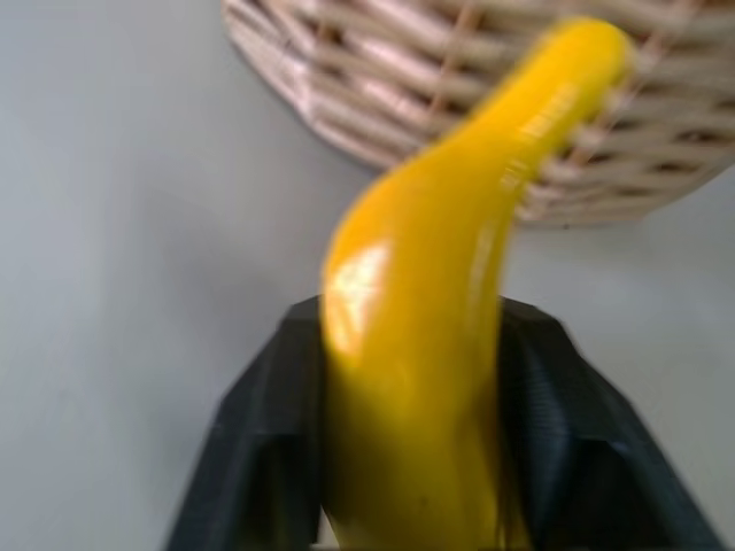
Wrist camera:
Input: Give the depth of the spot at pixel (145,496) relative to the camera.
Output: 0.084m
Input: How much distance separates the camera from the spot at pixel (427,211)?
Output: 0.068m
Input: For the spot at pixel (324,155) and the spot at pixel (682,132), whose distance to the camera is larger?
Output: the spot at pixel (324,155)
Input: Quick one: depth of the spot at pixel (698,119)?
Output: 0.098m
Input: Depth reading at the spot at pixel (524,522)?
Output: 0.065m
